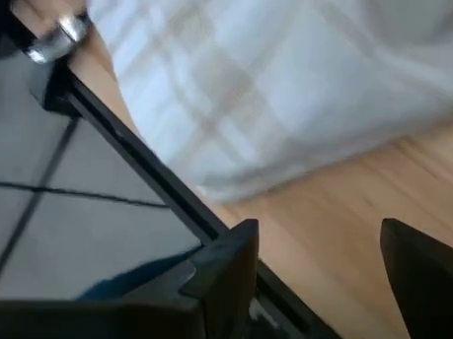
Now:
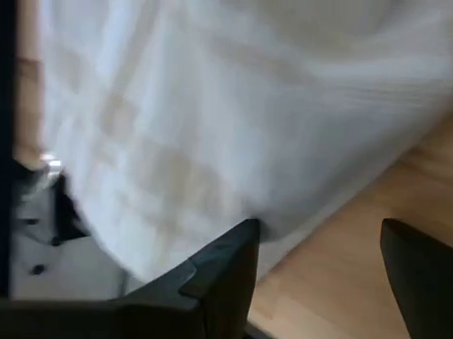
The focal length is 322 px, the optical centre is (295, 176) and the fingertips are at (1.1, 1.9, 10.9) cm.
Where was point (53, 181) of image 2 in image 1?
[66, 51]
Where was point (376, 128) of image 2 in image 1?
[404, 109]
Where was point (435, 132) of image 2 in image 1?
[428, 130]
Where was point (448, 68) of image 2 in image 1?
out of view
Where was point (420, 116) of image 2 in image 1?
[429, 113]
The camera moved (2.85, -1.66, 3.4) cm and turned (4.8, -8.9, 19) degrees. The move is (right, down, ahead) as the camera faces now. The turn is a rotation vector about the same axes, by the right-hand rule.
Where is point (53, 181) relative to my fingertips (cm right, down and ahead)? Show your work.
Match in image 1: (66, 51)
Lens distortion: small
With the camera's turn undone = (66, 51) rotated by (-4.8, 8.9, -19) degrees = (117, 155)
Parallax in x = 117 - 53 = 64 px
Pixels from centre = 117 - 295 = -178 px
Depth = (focal length * move right - pixels from centre * move ahead) / parallax = (322 * 2.85 - (-178) * 3.4) / 64 = (917.7 - (-605.2)) / 64 = 1522.9 / 64 = 23.8 cm
Right of the camera: about -18.1 cm
Down from the camera: about 0.4 cm
From the fingertips = (right, down, depth) - fingertips = (-18.1, 0.4, 23.8) - (1.1, 1.9, 10.9) = (-19.2, -1.5, 12.9) cm
Between the fingers? no
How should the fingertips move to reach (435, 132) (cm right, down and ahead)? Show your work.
Match in image 1: (428, 130)
Lens distortion: small
With the camera's turn undone = (428, 130) rotated by (-4.8, 8.9, -19) degrees = (468, 103)
Parallax in x = 468 - 435 = 33 px
Pixels from centre = 468 - 295 = 173 px
Depth = (focal length * move right - pixels from centre * move ahead) / parallax = (322 * 2.85 - 173 * 3.4) / 33 = (917.7 - 588.2) / 33 = 329.5 / 33 = 10.0 cm
Right of the camera = (x - centre x) * depth / focal length = (435 - 295) * 10.0 / 322 = 4.3 cm
Down from the camera = (y - centre y) * depth / focal length = (132 - 176) * 10.0 / 322 = -1.4 cm
From the fingertips = (right, down, depth) - fingertips = (4.3, -1.4, 10.0) - (1.1, 1.9, 10.9) = (3.2, -3.3, -0.9) cm
Between the fingers? no
